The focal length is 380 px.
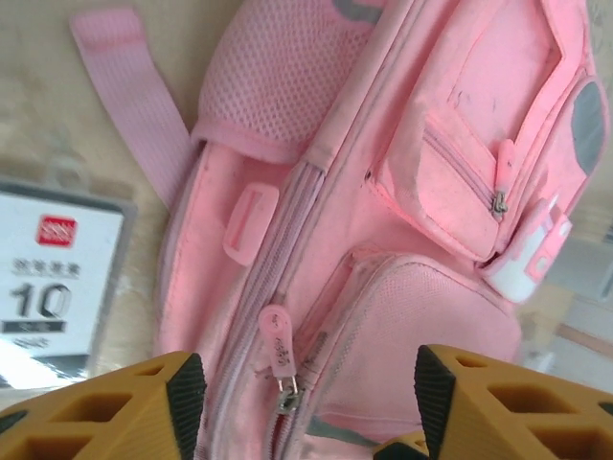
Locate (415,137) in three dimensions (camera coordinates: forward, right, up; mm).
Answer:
(148, 44, 37)

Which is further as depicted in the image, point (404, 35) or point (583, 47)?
point (583, 47)

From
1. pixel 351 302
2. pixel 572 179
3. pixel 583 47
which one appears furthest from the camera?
pixel 572 179

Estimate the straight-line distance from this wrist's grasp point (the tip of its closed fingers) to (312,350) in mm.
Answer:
74

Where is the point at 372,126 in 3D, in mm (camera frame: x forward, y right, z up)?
(146, 27, 41)

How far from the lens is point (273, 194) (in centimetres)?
15.0

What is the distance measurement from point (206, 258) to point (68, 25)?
10.3cm

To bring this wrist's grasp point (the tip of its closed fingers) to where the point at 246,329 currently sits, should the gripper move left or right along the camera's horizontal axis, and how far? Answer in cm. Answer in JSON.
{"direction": "left", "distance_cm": 2.5}

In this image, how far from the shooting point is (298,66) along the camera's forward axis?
0.486ft

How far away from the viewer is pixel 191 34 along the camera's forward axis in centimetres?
16.2

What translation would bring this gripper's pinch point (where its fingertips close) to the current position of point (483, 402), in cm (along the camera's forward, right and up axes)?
(-3.0, 2.9, 0.5)

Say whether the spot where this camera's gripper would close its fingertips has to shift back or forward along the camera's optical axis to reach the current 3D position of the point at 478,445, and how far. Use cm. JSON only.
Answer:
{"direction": "back", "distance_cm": 3.1}

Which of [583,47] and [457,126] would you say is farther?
[583,47]

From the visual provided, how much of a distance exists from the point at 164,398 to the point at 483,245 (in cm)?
19.2

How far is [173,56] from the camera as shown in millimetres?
161

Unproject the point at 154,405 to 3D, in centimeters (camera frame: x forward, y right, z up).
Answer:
(6.7, -2.7, -3.2)

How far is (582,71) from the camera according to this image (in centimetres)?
23.7

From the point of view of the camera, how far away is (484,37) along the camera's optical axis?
0.570ft

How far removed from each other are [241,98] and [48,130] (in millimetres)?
75

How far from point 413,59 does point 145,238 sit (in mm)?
141

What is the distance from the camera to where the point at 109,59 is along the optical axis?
14.7 cm

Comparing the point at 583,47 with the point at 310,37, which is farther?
the point at 583,47

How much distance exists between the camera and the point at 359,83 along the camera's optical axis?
5.46 inches

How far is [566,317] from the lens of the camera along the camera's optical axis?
0.748 metres

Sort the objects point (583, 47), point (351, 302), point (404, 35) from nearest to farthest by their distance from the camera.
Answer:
1. point (404, 35)
2. point (351, 302)
3. point (583, 47)

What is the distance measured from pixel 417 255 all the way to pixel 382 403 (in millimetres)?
86

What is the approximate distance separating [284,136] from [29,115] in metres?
0.095
